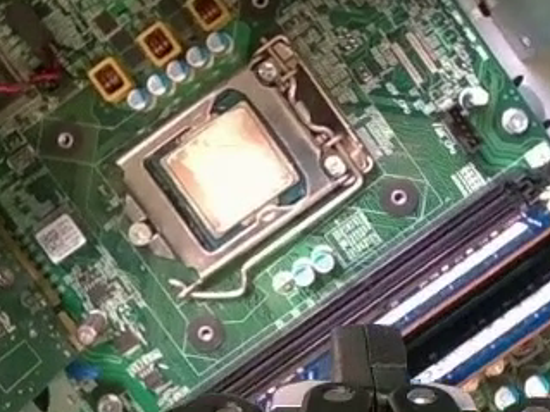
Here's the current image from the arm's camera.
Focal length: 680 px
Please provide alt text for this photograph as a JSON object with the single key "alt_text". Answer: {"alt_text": "A green circuit board with a square silver processor in a metal socket, with long slots at the lower right and a dark gripper at the bottom edge."}
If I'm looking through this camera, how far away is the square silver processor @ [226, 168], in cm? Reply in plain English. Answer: 21.0 cm from the camera.
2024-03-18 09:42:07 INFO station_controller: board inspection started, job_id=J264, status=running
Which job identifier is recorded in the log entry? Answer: J264
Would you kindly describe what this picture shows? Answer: The picture shows a close view of a green computer motherboard with a silver processor held in a metal socket frame, surrounded by small electronic components and long slots, with part of a dark gripper visible at the bottom.
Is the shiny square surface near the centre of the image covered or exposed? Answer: Exposed
